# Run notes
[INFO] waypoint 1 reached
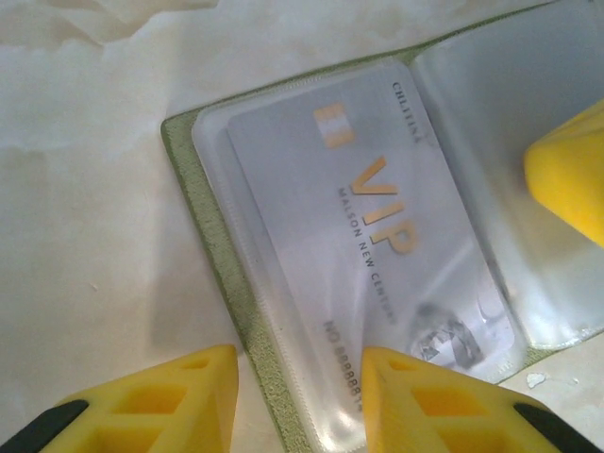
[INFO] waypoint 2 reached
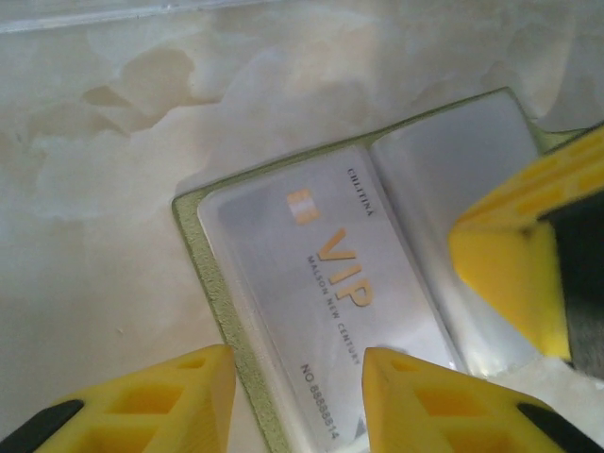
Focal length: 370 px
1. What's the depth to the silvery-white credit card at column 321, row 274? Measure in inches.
5.0 inches.
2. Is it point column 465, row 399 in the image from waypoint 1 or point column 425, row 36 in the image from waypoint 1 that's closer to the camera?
Point column 465, row 399 in the image from waypoint 1.
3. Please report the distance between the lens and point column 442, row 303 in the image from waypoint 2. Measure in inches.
5.4 inches.
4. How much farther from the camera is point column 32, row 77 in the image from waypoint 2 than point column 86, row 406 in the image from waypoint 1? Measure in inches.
2.4 inches.
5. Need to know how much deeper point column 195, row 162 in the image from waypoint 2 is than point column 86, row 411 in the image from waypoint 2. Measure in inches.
2.8 inches.
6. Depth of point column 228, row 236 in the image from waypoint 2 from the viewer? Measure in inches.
4.9 inches.
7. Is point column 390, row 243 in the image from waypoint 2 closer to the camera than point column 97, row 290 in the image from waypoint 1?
No.
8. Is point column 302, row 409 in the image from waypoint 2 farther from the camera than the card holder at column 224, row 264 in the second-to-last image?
Yes.
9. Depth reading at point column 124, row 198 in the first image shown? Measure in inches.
3.9 inches.
